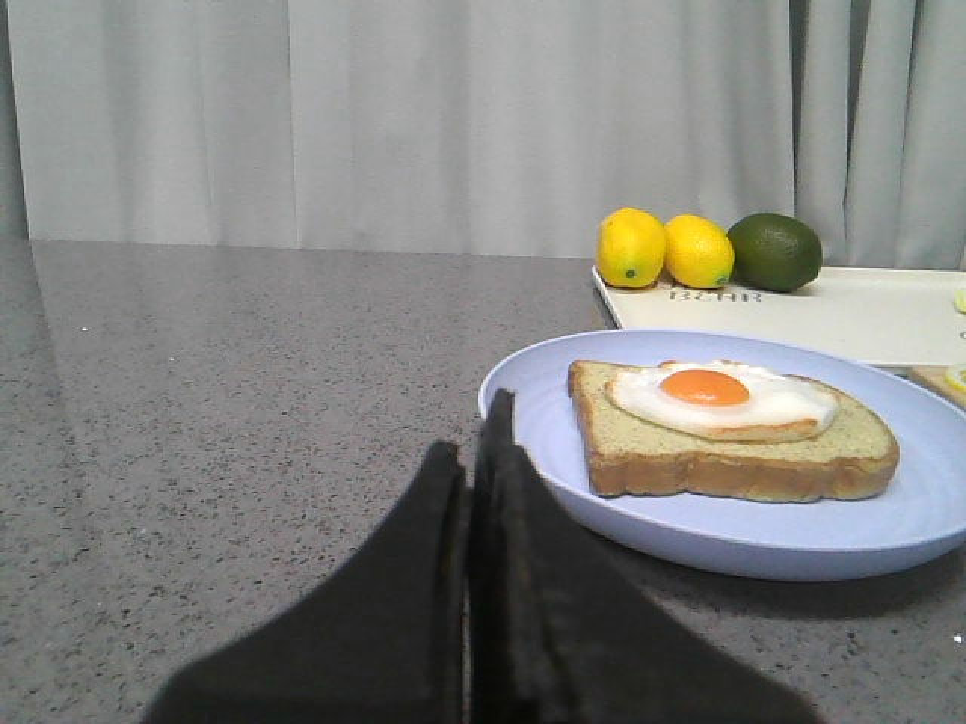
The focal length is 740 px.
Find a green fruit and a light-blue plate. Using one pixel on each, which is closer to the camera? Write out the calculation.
Green fruit: at (776, 249), depth ≈ 63.8 cm
Light-blue plate: at (930, 453), depth ≈ 34.4 cm
Compare the depths: 34.4 < 63.8
Answer: light-blue plate
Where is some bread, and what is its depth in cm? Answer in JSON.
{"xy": [636, 456], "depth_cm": 31.3}
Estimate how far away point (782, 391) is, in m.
0.354
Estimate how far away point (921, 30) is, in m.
0.700
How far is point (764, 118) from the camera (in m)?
0.731
